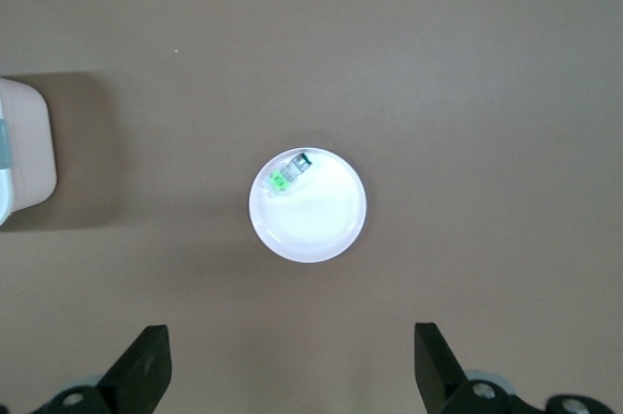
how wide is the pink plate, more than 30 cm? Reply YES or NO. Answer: NO
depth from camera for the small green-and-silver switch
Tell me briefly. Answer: Looking through the camera, the small green-and-silver switch is about 64.4 cm away.
